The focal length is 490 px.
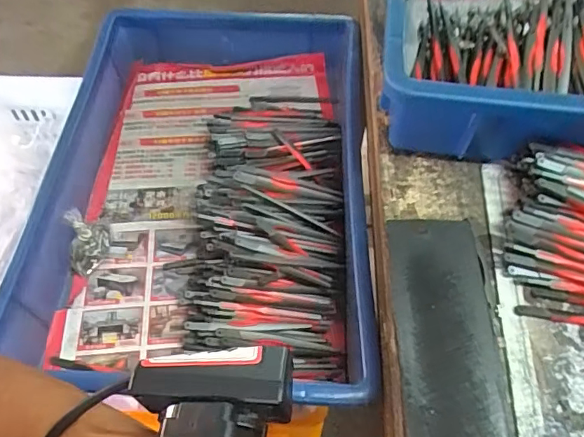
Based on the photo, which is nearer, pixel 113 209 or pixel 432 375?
pixel 432 375

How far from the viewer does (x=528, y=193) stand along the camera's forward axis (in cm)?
34.5

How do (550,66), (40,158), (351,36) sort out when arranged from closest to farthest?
(550,66) → (351,36) → (40,158)

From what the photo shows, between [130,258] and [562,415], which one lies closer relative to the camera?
[562,415]

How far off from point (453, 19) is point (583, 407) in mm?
294

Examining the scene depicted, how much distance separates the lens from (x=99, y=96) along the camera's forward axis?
1.636ft

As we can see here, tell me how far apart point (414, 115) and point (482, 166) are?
0.254 ft

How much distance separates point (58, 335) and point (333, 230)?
0.841 feet

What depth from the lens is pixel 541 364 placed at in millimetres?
300

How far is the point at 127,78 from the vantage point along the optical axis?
0.558 meters

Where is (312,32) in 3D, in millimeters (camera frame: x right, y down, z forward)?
(22, -208, 550)

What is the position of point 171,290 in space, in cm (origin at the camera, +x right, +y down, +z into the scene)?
(-11.0, 6.5, 44.1)

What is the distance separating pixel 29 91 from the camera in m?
0.591

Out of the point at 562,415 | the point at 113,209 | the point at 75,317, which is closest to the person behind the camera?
the point at 562,415

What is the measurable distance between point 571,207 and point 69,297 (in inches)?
16.09

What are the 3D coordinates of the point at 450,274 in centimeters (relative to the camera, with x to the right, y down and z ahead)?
(10.4, 3.7, 32.1)

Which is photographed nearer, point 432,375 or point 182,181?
point 432,375

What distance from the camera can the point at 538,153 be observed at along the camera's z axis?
0.343 m

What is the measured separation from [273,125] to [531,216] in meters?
0.259

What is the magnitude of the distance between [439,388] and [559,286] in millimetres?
115

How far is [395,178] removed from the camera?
37.8 centimetres

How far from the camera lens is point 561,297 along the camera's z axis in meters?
0.323

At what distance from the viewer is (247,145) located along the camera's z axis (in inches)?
18.90
